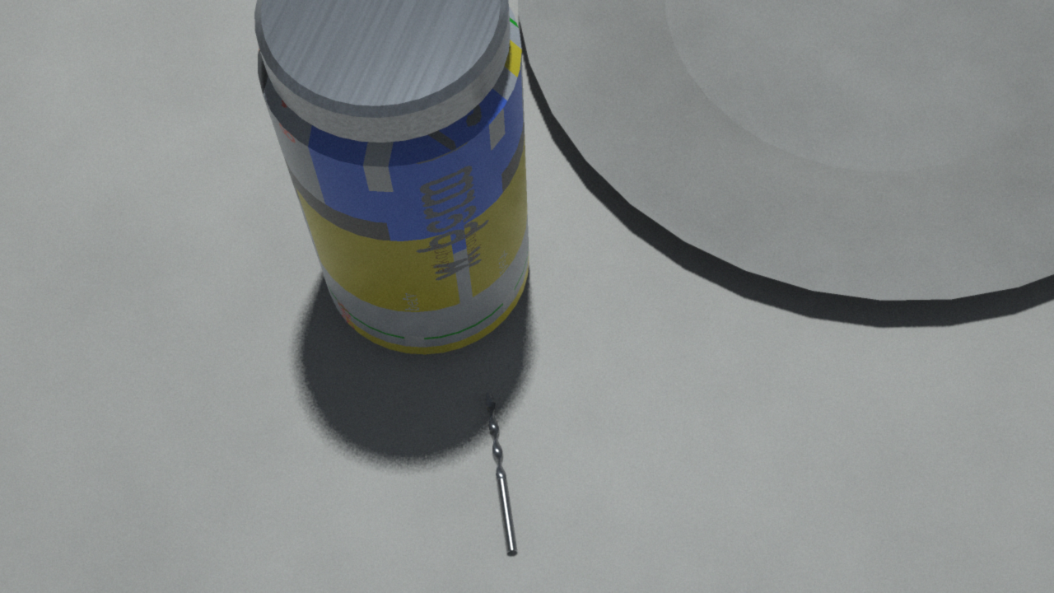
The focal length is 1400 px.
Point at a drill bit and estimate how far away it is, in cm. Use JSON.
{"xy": [501, 479], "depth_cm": 43.5}
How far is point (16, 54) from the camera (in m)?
0.51
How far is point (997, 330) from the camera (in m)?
0.46
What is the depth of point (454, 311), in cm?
42.5
